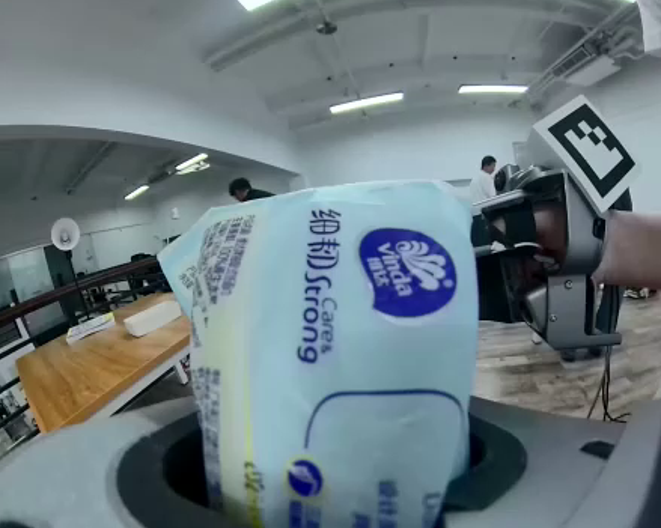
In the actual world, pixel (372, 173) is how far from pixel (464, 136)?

85.8 in

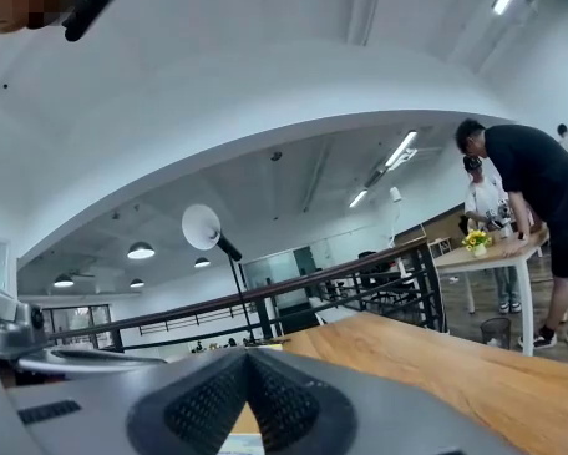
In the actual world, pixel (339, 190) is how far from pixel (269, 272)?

139.8 in

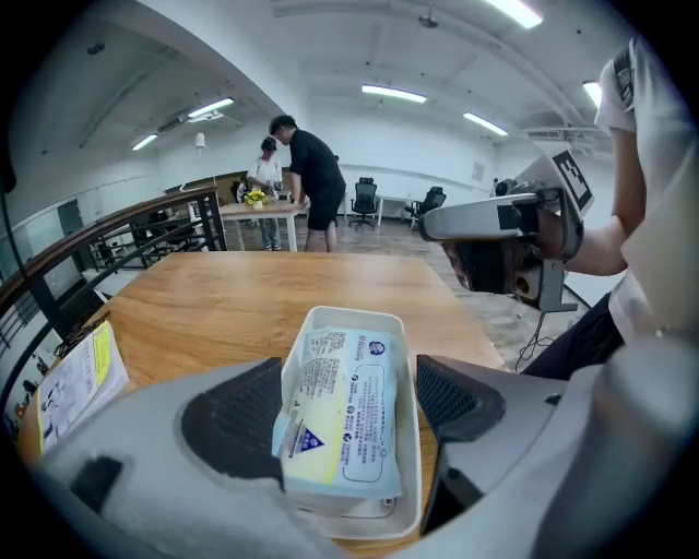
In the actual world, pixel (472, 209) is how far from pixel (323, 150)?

62.9 in

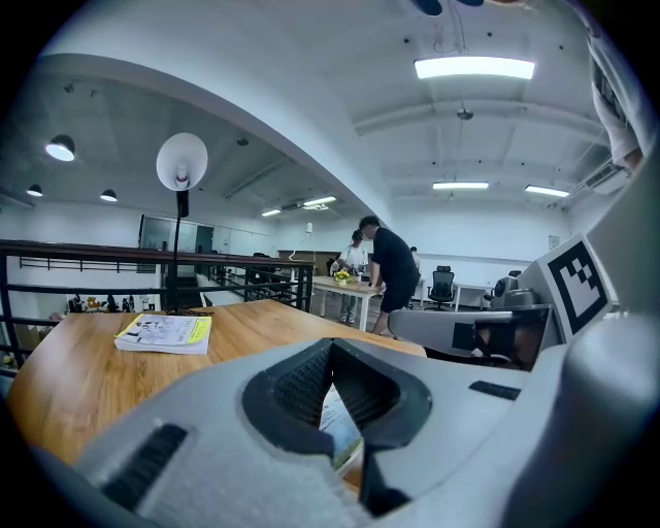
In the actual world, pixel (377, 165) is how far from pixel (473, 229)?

122.9 in

